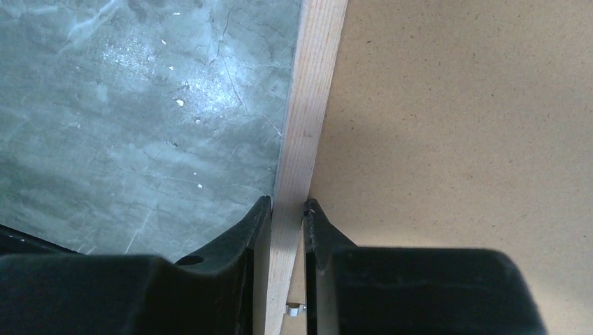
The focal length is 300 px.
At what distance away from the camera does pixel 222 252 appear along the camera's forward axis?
0.08 meters

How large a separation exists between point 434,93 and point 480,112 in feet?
0.08

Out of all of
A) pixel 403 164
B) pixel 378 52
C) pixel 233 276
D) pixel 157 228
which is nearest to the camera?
pixel 233 276

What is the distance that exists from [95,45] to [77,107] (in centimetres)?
3.1

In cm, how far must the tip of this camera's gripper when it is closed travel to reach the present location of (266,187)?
1.8

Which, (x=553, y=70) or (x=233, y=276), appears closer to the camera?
(x=233, y=276)

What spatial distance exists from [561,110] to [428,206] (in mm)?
73

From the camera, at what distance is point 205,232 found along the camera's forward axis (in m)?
0.17

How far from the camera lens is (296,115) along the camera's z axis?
0.13m

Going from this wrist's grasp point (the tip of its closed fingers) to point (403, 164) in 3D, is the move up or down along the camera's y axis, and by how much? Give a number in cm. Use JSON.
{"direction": "up", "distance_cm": 2.0}

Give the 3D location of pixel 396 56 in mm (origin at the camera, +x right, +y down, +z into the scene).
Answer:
(39, -45, 124)

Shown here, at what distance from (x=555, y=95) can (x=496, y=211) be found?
6.3cm

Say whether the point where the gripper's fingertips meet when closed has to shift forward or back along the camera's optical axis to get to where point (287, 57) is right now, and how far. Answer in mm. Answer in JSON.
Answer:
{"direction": "back", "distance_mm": 20}

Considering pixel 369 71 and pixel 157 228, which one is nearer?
pixel 369 71

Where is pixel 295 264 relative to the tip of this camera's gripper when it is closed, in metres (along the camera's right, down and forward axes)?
(0.002, 0.038, 0.026)

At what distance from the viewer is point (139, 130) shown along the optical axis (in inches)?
5.63

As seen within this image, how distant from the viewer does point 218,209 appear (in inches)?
6.53

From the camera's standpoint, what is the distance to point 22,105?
136 millimetres

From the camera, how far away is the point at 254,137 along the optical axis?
0.480 feet

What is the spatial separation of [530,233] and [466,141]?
7.6 cm

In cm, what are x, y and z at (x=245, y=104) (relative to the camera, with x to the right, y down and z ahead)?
(-2.6, -2.8, 13.8)

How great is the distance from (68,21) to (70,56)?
0.01 meters

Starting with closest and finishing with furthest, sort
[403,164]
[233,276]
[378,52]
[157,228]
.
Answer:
[233,276] < [378,52] < [403,164] < [157,228]

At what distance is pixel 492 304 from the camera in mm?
30

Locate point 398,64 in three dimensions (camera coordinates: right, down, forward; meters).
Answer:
(0.040, -0.042, 0.125)

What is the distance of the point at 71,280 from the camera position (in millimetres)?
31

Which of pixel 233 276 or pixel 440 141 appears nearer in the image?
pixel 233 276
